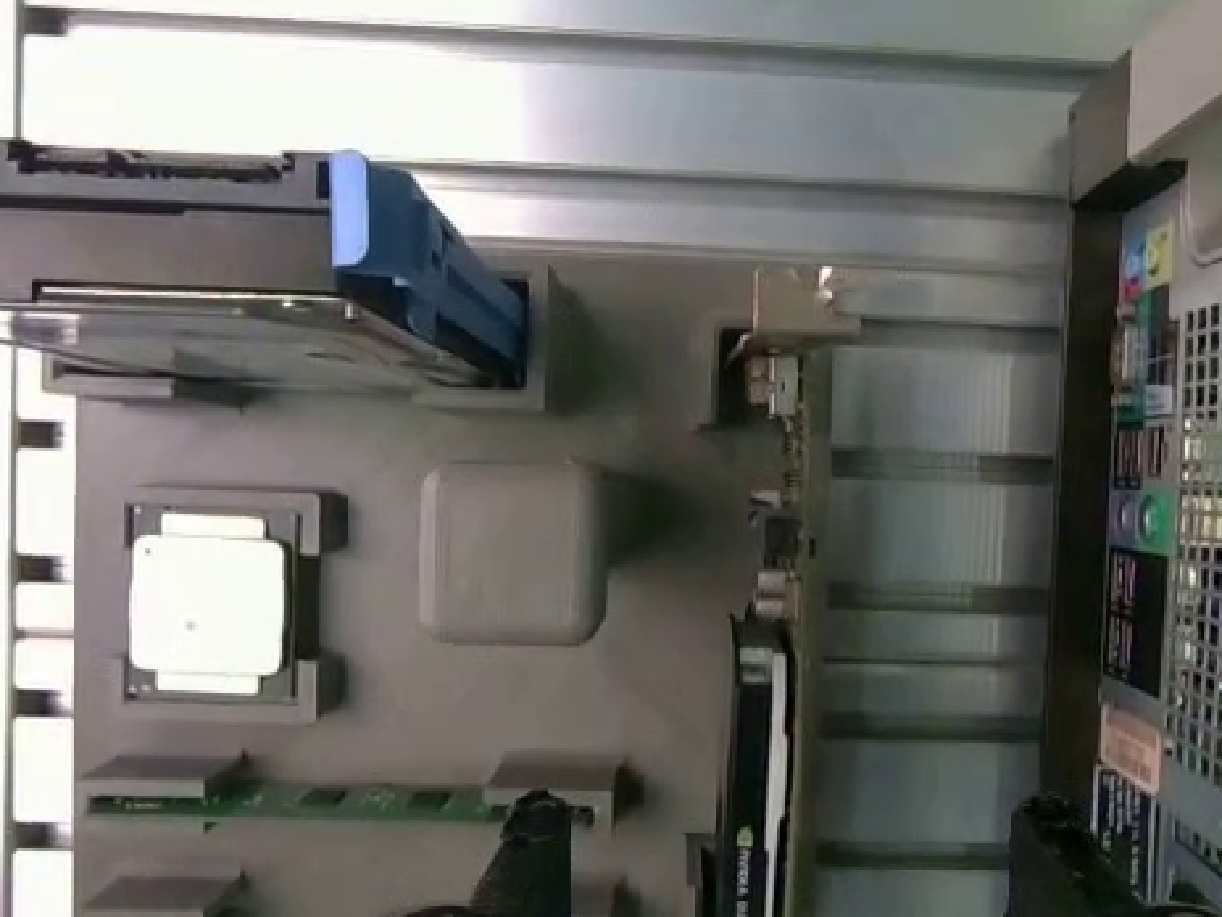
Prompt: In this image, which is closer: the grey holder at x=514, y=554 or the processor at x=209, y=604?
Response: The closer one is the grey holder.

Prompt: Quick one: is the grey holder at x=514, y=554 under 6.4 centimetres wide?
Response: Yes

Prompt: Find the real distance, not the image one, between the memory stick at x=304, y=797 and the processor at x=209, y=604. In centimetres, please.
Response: I'd say 6.0 centimetres.

